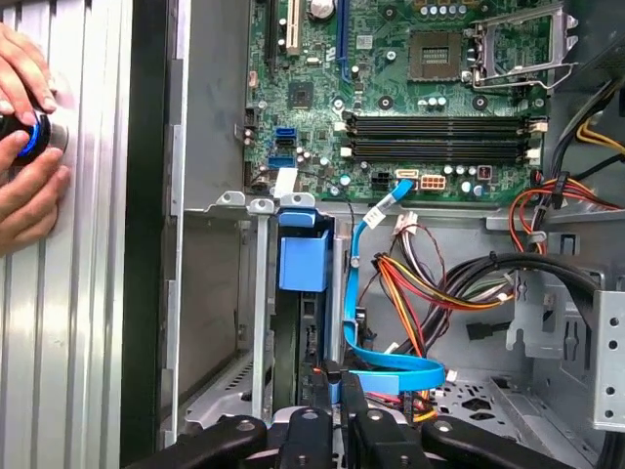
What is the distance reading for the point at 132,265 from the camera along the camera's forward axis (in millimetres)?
187

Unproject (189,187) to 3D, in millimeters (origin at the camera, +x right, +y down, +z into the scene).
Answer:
(-78, -35, 249)

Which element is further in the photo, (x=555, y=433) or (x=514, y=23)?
(x=514, y=23)

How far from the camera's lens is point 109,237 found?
0.379m

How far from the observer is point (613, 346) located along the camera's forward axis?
164 millimetres

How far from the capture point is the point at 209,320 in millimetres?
282

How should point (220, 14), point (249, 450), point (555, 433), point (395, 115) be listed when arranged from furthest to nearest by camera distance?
point (395, 115)
point (220, 14)
point (555, 433)
point (249, 450)

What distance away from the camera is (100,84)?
0.376 metres

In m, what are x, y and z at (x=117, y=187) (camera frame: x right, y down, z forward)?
(-0.189, -0.053, 0.377)

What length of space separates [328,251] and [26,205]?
318 millimetres

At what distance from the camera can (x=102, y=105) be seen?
37.6cm

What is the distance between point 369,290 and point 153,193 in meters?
0.205

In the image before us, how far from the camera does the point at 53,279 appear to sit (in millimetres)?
387

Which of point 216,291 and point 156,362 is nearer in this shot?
point 156,362

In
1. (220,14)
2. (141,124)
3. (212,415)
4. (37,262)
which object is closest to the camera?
(141,124)

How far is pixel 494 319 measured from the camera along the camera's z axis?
12.61 inches

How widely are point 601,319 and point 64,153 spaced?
0.447m

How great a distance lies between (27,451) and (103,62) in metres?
0.405

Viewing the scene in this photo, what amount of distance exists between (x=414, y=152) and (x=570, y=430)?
0.720ft

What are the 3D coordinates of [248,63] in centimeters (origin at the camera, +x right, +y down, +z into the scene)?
(-5.5, -15.8, 34.1)

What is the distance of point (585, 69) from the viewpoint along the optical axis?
0.267m

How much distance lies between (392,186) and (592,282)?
0.154 metres

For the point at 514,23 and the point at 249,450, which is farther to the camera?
the point at 514,23
